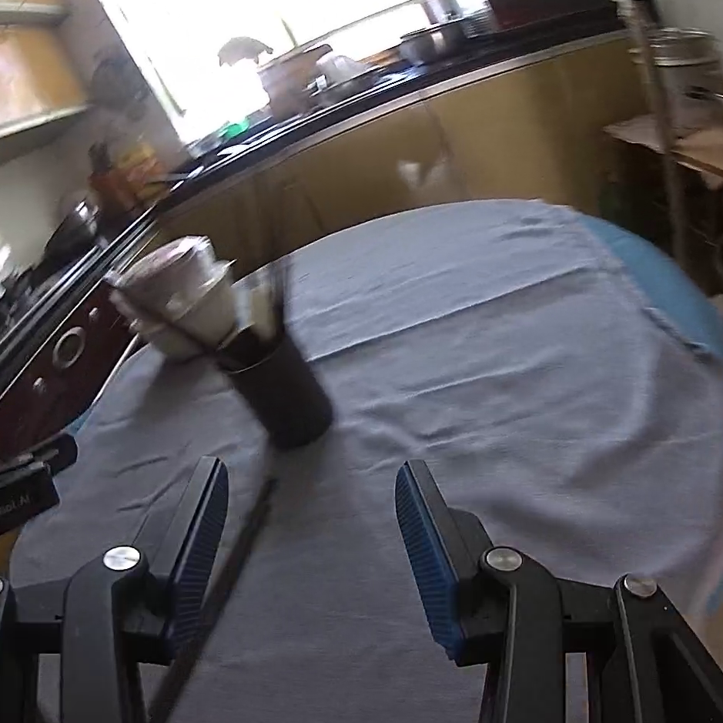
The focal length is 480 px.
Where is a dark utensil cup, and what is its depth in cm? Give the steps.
Pixel: (279, 386)
Opposite edges: (253, 412), (313, 370)
Span in the image = sqrt((313 - 253)^2 + (412 - 370)^2) = 73 px
Actual span ≈ 6.7 cm
Depth = focal length * actual span / span in the image = 480 * 6.7 / 73 = 44.1 cm
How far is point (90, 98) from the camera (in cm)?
162.5
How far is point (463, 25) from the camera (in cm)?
130.3
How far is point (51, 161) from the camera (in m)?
1.75
